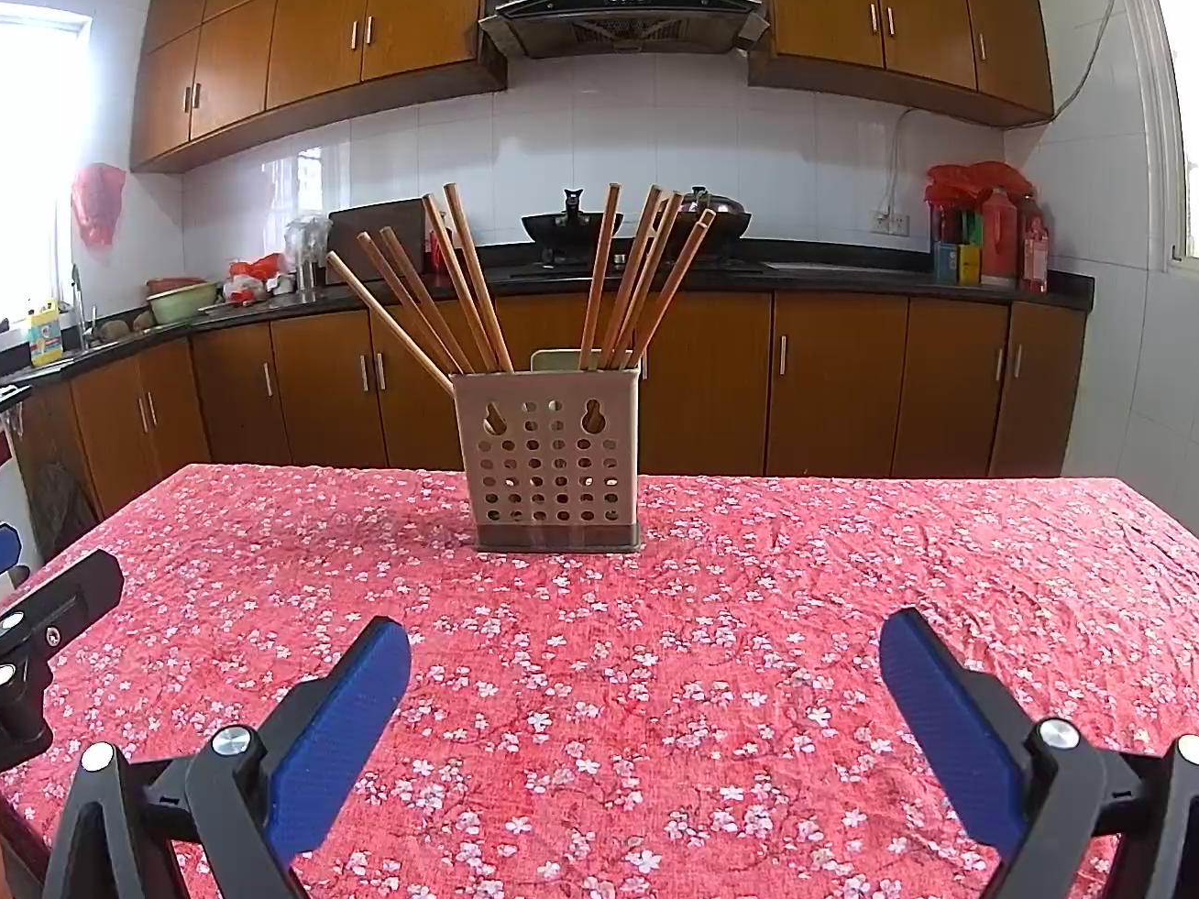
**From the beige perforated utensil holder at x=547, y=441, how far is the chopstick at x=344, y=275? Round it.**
My estimate is 19 centimetres.

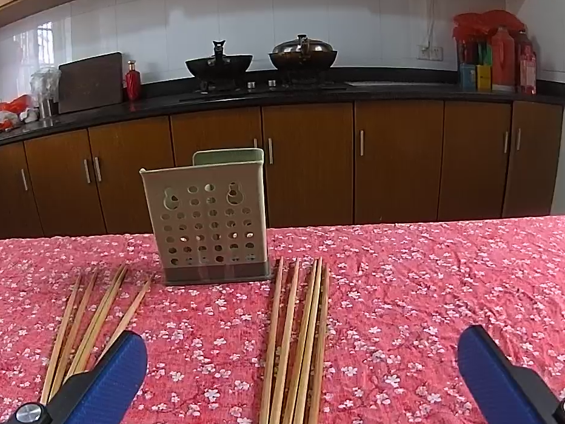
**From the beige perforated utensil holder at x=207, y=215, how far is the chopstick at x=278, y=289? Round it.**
My estimate is 11 centimetres.

